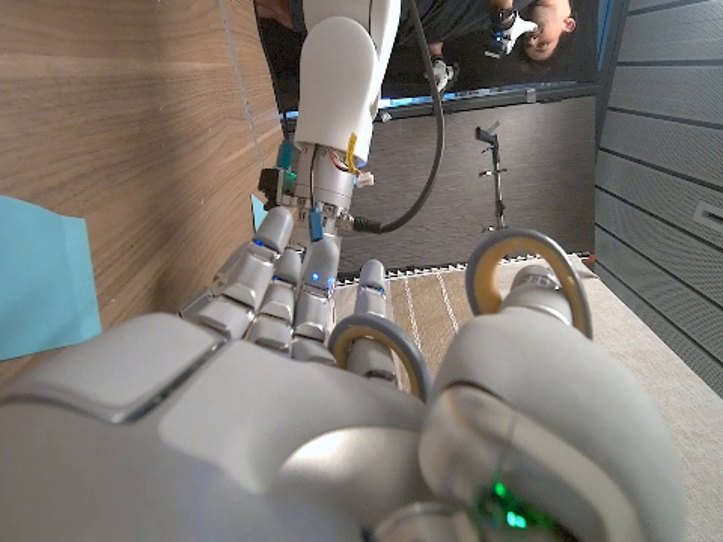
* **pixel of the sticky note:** column 29, row 279
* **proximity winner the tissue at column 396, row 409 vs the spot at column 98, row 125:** Not in this picture
